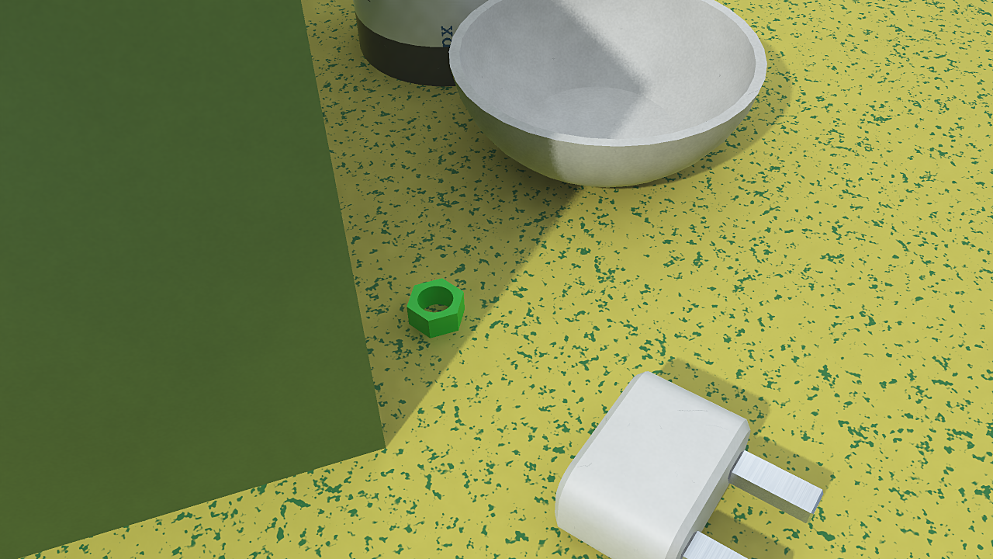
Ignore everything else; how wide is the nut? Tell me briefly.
Just about 14 millimeters.
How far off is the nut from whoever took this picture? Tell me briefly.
Looks like 229 millimeters.
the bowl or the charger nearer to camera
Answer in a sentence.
The charger is nearer.
